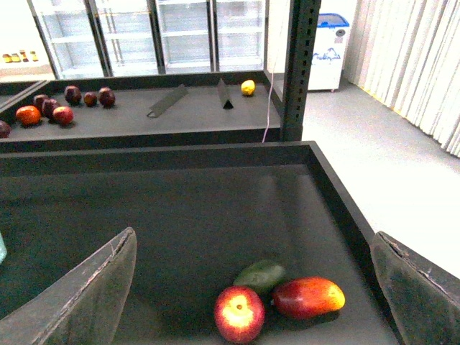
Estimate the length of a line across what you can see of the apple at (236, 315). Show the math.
True size ≈ 7.8 cm
Edges: (214, 315), (264, 315)
Size in the image = 264 − 214 = 50 px
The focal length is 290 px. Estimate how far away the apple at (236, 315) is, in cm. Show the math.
Distance from the camera = focal length × true size ÷ size in the image = 290 × 7.8 ÷ 50 = 45.2 cm
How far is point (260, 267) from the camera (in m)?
0.520
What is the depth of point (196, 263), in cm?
58.9
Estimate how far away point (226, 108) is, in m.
1.282
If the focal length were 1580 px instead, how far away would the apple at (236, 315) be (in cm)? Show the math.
Distance from the camera = focal length × true size ÷ size in the image = 1580 × 7.8 ÷ 50 = 246.5 cm
